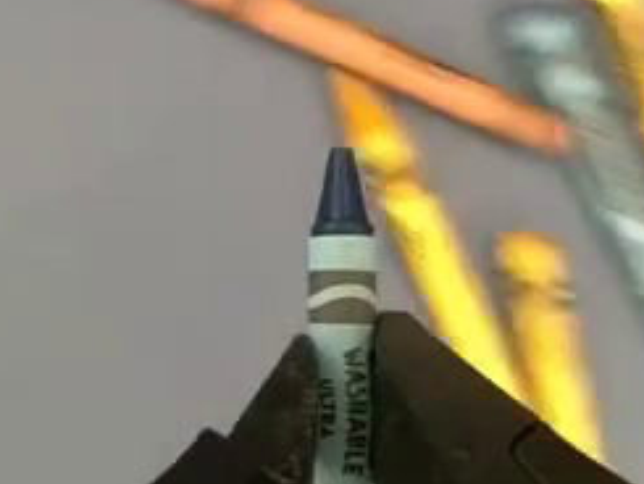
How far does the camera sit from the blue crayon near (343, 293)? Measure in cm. 10.2
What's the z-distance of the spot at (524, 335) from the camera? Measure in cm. 17.9
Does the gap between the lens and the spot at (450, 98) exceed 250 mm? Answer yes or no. no
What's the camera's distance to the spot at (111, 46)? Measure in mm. 156
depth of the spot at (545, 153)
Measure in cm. 18.3
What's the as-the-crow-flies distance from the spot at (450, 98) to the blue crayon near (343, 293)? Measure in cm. 7.9
